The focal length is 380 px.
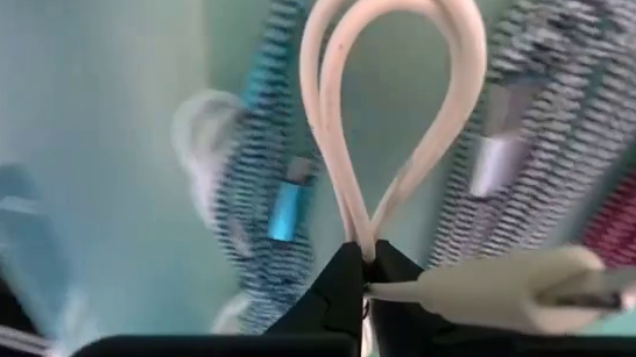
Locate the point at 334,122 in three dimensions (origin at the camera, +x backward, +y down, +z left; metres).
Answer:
(-0.092, -0.013, -0.004)

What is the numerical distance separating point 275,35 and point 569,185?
0.283 feet

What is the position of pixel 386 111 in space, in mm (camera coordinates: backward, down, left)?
(-101, -18, -18)

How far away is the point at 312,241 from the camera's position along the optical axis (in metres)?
0.13

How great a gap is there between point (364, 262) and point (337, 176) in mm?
23

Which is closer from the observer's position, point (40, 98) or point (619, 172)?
point (619, 172)

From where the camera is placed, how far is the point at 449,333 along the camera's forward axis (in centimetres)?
5.6

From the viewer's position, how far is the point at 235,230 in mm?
128

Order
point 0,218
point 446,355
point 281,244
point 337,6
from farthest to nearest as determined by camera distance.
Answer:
point 0,218 > point 281,244 > point 337,6 > point 446,355

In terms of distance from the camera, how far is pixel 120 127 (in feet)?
0.43

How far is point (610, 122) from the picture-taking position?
0.09 m

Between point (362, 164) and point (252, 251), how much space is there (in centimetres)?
5.1

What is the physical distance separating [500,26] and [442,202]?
48 millimetres

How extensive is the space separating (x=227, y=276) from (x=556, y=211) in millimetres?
122

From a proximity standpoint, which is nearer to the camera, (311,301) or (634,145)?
(311,301)

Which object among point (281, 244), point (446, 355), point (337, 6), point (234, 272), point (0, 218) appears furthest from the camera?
point (0, 218)

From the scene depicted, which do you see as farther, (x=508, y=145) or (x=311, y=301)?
(x=508, y=145)

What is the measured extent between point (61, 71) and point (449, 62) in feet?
0.39

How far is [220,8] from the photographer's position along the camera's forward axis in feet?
0.32

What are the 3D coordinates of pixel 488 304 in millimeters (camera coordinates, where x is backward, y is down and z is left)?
(-51, 17, -23)

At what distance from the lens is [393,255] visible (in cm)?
9.2

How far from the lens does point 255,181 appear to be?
116mm

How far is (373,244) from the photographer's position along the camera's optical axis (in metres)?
0.10
